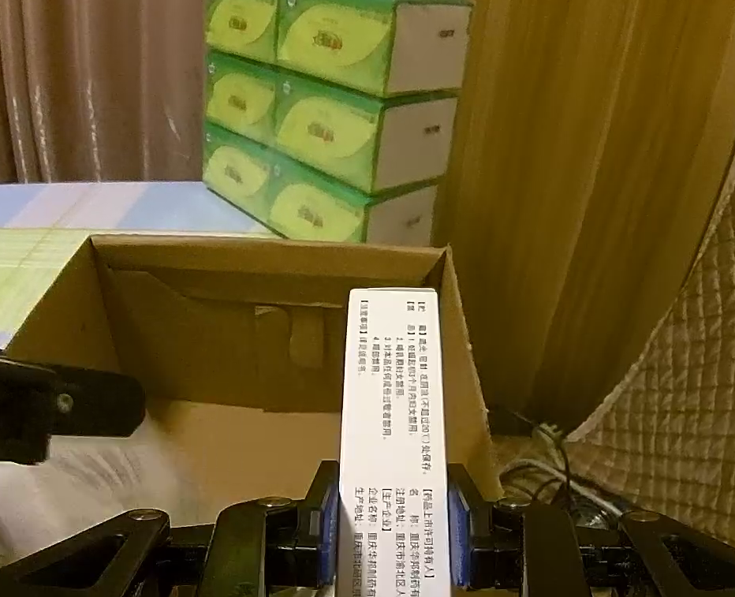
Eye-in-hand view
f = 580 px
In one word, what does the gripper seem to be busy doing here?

Packing

Compared with the spot at pixel 363,240, is the slim white box at pixel 393,422 farther from the camera?

Nope.

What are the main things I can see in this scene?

White box, open cardboard box, green packages, curtain, cables, quilted fabric, checked cloth.

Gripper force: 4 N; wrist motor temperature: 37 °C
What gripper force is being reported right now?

The gripper force is 4 N.

what is distance between the slim white box at pixel 393,422 and the spot at pixel 51,14
(Unit: centimeters)

About 153 cm.

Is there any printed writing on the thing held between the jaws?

Yes, Chinese text.

